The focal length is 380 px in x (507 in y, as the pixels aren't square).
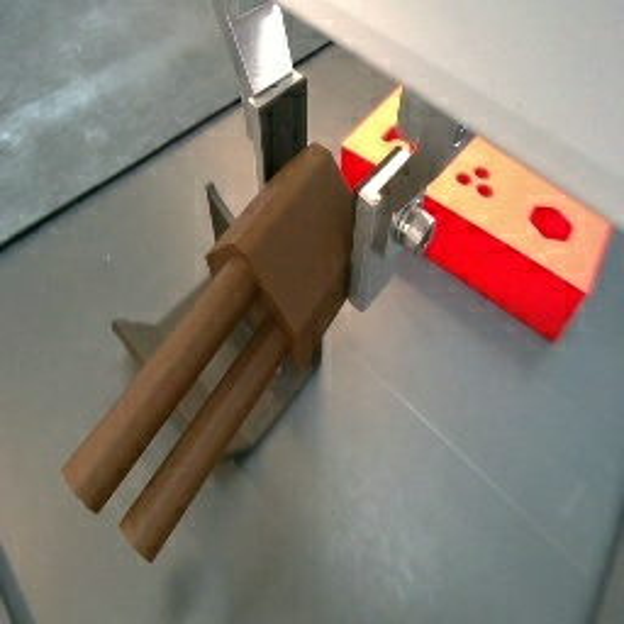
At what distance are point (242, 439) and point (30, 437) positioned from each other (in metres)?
0.158

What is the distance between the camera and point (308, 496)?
0.260 m

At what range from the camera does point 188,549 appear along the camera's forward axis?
9.54 inches

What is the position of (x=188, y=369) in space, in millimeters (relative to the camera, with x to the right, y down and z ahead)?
(-31, 12, 103)

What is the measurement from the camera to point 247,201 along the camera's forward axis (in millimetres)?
405

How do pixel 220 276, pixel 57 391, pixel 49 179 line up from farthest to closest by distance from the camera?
pixel 49 179 → pixel 57 391 → pixel 220 276

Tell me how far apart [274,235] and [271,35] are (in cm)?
5.3

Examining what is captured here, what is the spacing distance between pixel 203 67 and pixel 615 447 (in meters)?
0.507

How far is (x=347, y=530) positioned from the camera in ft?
0.817

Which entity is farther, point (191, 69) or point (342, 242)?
point (191, 69)

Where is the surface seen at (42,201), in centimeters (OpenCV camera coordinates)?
(-26.4, -8.4, 37.9)

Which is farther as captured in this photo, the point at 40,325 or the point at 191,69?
the point at 191,69

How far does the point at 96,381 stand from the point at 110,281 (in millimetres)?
81

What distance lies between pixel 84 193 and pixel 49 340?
0.139 m

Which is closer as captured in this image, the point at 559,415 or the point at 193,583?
the point at 193,583

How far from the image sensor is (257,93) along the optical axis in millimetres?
129

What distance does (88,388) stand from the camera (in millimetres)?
297

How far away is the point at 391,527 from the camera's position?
0.250m

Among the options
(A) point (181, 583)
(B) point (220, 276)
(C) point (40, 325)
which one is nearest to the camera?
(B) point (220, 276)

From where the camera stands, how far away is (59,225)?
385mm

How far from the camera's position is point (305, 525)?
0.821ft

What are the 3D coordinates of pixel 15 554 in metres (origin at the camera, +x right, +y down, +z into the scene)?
(-0.183, 0.116, 0.239)

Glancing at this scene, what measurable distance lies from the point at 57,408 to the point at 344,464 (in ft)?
0.722
